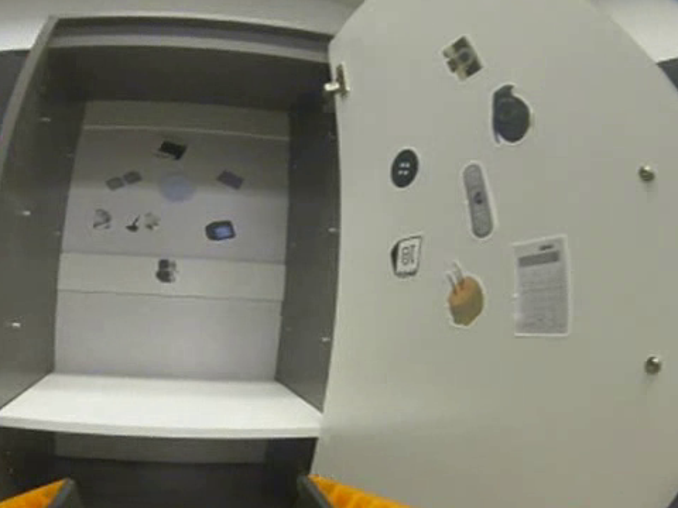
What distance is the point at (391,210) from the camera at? 0.392 m.
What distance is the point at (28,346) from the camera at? 0.466 m.
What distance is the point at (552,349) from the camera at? 0.213 m.
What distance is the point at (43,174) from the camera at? 0.494 m.
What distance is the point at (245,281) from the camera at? 0.743 m.
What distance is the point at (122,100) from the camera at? 0.699 m.
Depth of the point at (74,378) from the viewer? 0.554 m.
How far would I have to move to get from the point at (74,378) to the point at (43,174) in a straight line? 0.350 m.
